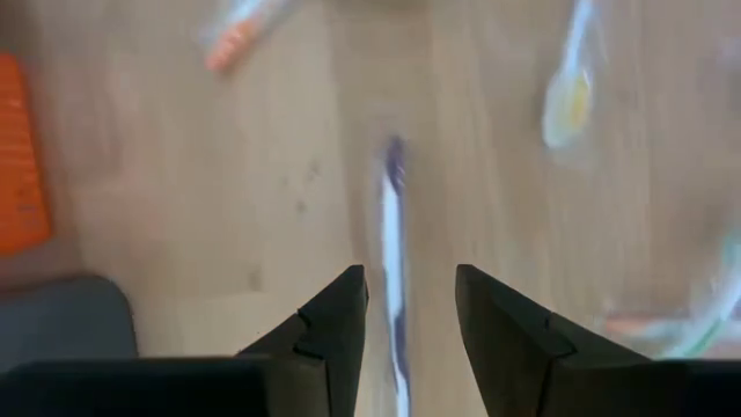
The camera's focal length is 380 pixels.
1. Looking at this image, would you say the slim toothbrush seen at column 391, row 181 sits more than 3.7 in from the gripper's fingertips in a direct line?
no
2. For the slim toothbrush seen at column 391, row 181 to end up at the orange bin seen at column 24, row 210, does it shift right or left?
left
